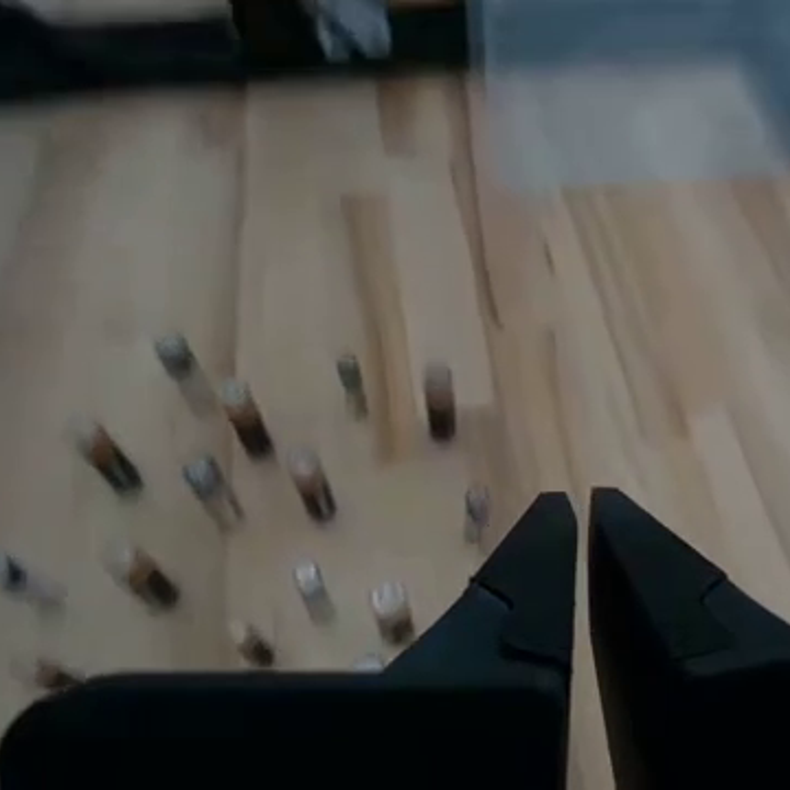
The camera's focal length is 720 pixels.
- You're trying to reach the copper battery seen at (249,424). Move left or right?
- Left
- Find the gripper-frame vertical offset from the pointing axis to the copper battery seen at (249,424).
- 6.5 centimetres down
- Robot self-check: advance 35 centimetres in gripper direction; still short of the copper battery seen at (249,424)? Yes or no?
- No
